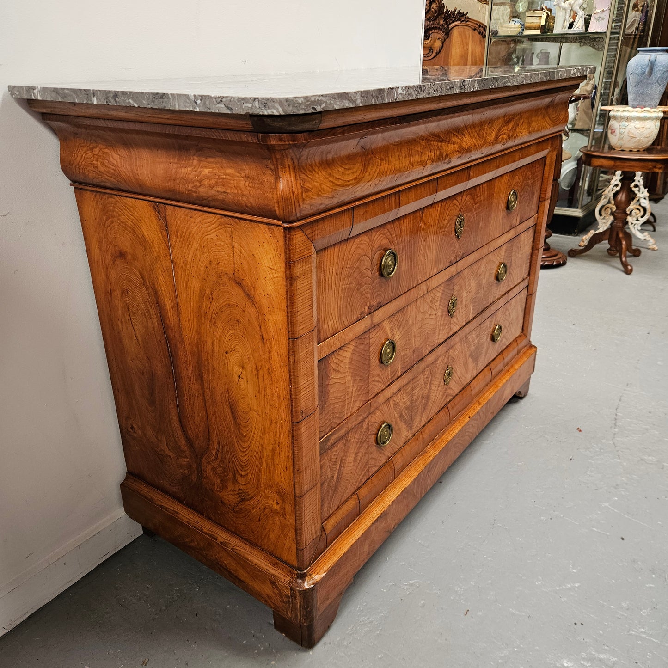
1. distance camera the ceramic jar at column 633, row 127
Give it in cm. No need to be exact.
About 428 cm from the camera.
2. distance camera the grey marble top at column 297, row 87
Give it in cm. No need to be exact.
About 173 cm from the camera.
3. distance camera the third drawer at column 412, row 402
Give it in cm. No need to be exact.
About 224 cm from the camera.
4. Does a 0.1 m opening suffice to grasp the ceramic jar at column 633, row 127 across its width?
Nope
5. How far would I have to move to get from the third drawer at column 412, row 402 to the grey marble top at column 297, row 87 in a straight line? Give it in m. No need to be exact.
I'd say 0.86 m.
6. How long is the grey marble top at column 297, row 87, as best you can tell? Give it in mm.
About 1104 mm, I think.
